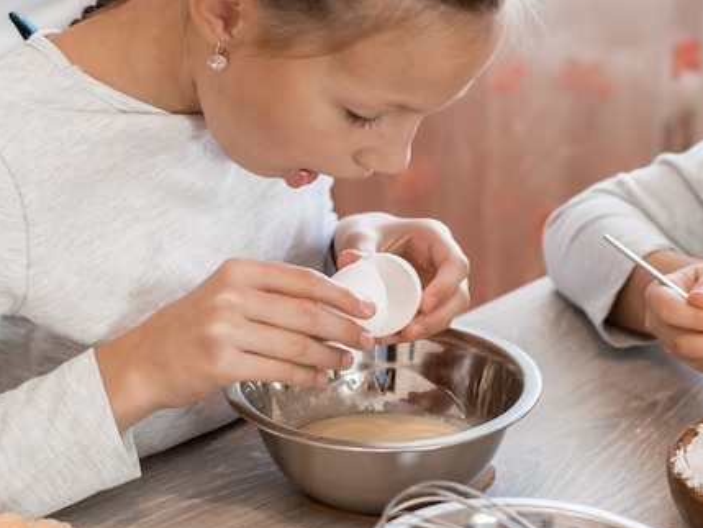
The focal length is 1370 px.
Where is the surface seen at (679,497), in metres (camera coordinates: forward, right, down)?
(1.06, 0.26, 0.18)

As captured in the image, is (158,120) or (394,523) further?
(158,120)

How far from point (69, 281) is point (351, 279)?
27cm

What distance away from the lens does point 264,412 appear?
1.24 meters

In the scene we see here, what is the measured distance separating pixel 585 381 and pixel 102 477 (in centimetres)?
52

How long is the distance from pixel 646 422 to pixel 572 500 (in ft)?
0.59

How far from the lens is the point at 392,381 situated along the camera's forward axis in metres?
1.31

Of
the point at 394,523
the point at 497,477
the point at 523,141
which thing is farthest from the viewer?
the point at 523,141

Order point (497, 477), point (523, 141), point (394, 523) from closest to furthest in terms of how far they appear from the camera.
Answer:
point (394, 523) < point (497, 477) < point (523, 141)

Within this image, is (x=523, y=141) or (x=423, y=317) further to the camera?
(x=523, y=141)

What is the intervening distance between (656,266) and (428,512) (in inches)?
22.4

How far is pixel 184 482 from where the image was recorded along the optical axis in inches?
46.8

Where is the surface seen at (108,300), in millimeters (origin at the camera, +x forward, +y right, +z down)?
(1255, -221, 34)

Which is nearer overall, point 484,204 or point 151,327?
point 151,327

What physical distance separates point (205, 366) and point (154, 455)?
0.69 feet

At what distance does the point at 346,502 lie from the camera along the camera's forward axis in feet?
3.63

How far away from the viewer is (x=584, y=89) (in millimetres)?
2668

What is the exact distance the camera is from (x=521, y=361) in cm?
122

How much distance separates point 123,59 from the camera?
1264 millimetres

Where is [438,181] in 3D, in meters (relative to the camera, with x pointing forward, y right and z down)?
(2.99, 0.19, -0.18)

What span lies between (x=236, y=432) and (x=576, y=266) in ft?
1.51

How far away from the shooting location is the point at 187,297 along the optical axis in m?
1.10

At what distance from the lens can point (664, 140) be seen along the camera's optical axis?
2.59m
